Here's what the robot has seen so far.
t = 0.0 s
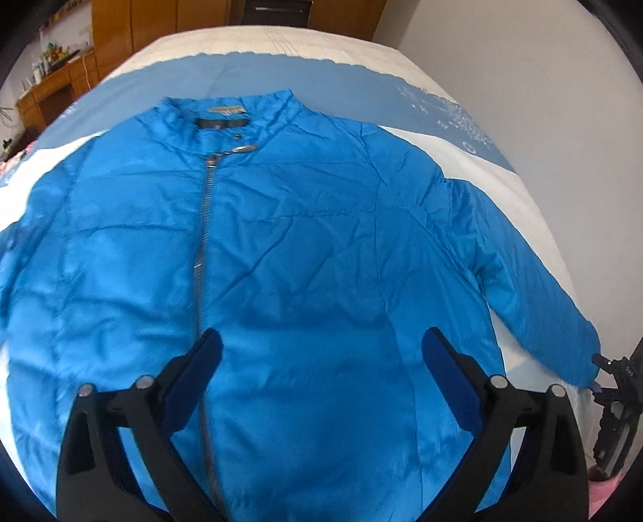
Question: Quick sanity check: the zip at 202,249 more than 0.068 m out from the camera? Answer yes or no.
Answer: yes

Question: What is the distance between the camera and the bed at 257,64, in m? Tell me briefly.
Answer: 0.331 m.

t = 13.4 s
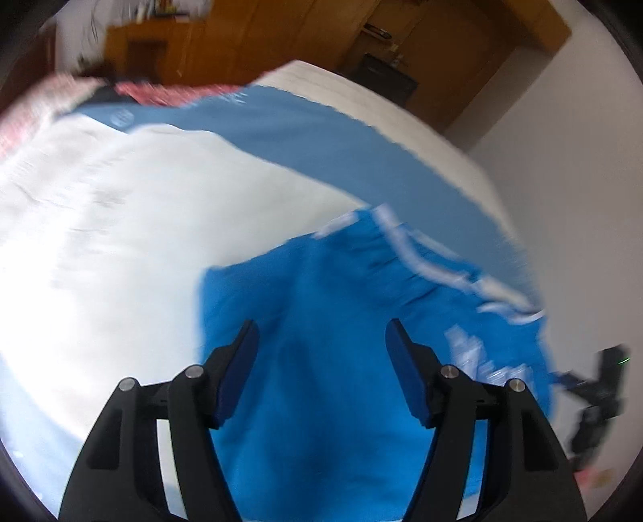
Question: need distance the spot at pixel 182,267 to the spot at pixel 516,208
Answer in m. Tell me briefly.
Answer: Just about 1.726 m.

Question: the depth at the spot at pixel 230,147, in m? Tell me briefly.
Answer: 0.268 m or so.

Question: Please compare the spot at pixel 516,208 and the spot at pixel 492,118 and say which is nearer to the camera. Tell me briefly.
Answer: The spot at pixel 516,208 is the nearer one.

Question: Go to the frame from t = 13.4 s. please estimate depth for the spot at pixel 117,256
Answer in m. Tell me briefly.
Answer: 0.155 m, roughly.

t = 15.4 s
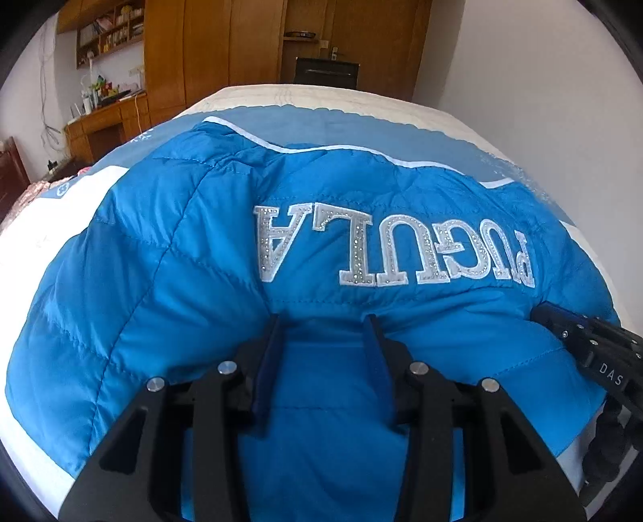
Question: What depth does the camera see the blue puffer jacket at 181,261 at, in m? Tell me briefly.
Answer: 0.109 m.

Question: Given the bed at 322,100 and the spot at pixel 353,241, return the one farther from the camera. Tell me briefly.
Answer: The bed at 322,100 lies farther out.

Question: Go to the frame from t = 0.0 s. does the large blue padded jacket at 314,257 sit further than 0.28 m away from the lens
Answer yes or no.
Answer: no

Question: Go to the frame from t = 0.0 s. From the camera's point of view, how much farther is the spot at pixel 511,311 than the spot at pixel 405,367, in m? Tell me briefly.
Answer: Approximately 0.032 m.

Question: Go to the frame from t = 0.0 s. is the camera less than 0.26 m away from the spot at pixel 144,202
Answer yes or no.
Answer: yes

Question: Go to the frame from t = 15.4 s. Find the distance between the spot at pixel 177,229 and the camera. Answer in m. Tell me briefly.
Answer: That's 0.116 m.

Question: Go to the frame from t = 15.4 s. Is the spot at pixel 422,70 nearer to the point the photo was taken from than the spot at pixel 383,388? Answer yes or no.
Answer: no

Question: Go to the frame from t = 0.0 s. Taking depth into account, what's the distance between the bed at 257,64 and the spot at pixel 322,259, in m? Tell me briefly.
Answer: They're about 0.416 m apart.

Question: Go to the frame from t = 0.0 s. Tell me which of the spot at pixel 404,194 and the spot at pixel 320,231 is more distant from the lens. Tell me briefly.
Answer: I'd go with the spot at pixel 404,194.

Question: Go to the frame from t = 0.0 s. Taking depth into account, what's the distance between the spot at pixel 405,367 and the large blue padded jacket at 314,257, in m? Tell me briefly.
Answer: The distance is about 0.098 m.

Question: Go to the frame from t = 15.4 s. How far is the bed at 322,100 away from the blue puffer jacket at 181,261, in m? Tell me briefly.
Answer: Around 0.628 m, point to point.

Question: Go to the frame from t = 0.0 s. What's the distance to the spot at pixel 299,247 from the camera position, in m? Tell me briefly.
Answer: The camera is 0.171 m from the spot at pixel 299,247.

